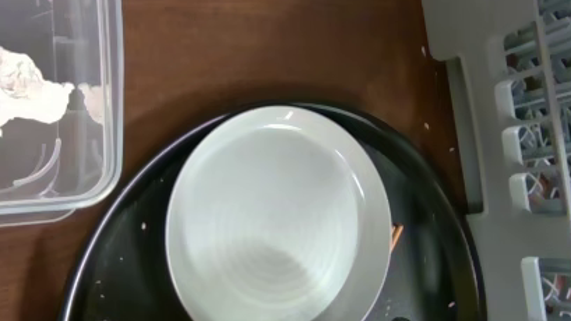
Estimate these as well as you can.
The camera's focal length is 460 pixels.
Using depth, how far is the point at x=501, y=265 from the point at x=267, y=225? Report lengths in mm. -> approx. 222 millimetres
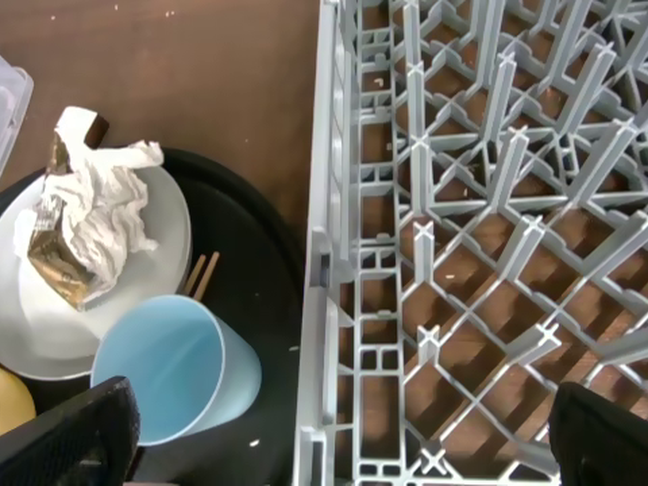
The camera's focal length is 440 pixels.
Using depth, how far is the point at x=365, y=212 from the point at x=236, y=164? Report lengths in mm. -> approx. 124 millimetres
